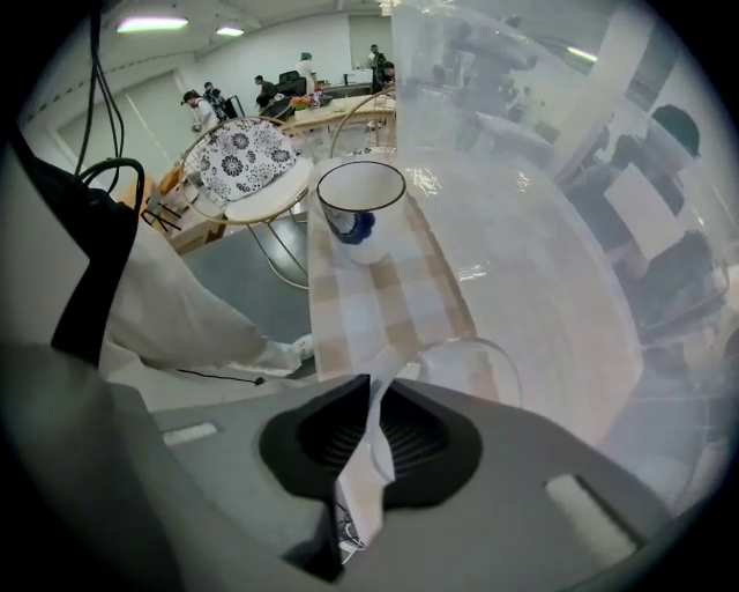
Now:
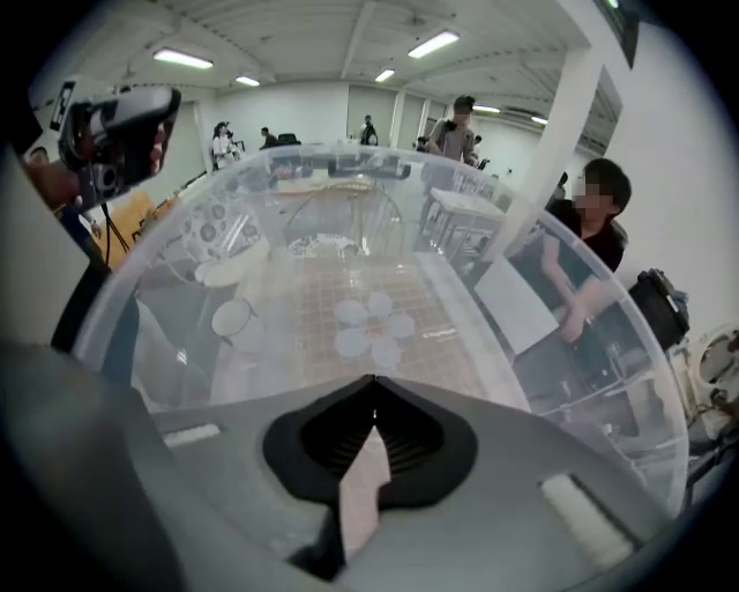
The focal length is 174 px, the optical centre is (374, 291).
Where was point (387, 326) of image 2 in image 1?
[528, 225]
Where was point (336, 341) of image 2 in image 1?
[487, 238]
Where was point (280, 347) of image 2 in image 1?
[415, 249]
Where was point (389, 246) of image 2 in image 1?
[491, 144]
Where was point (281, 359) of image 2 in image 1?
[424, 264]
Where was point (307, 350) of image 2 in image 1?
[458, 250]
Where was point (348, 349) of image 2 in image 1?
[504, 248]
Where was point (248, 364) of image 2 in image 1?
[372, 280]
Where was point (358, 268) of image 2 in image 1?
[466, 163]
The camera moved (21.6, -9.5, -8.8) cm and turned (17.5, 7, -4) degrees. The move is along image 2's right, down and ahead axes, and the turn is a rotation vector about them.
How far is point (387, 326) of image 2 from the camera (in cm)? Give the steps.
Match in image 1: (528, 225)
Lens distortion: too large to triangulate
Estimated depth ~ 38.0 cm
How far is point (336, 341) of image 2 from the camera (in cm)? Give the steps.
Match in image 1: (487, 238)
Lens distortion: too large to triangulate
Estimated depth ~ 34.3 cm
